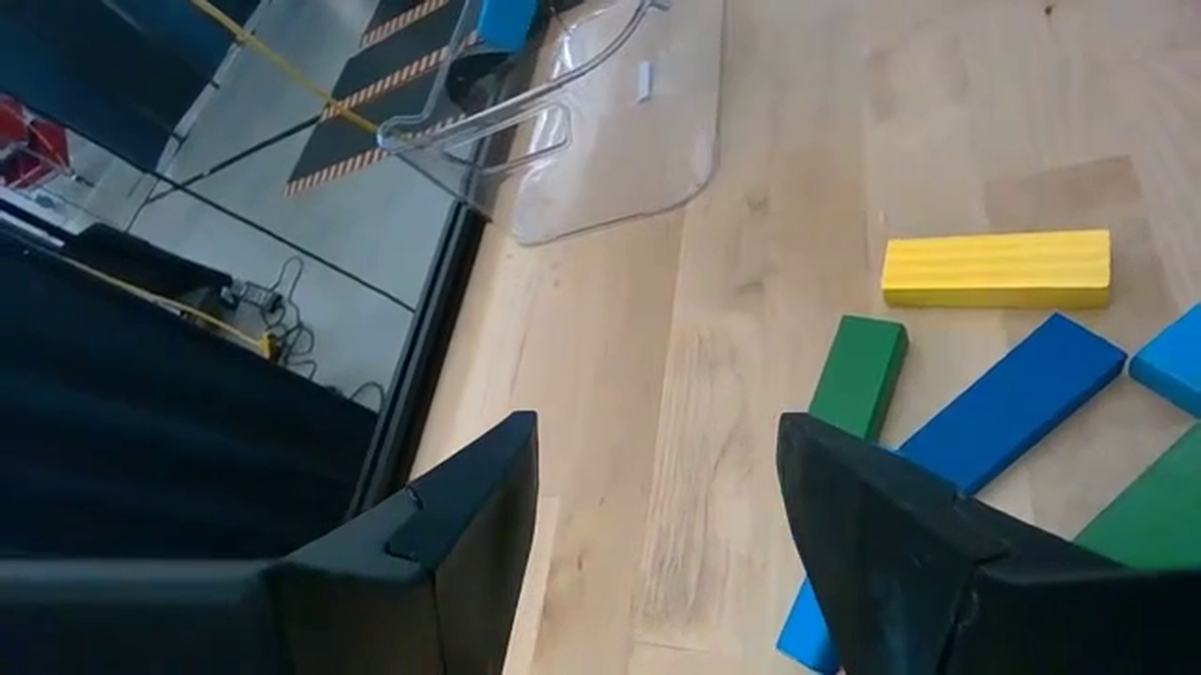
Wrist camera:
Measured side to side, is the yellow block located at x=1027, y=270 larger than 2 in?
no
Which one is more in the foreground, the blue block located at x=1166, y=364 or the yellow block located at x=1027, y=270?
The blue block, it seems.
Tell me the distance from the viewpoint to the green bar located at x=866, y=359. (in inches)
That's 9.1 in.
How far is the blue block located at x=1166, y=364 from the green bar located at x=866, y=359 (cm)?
Estimated: 8.6 cm.
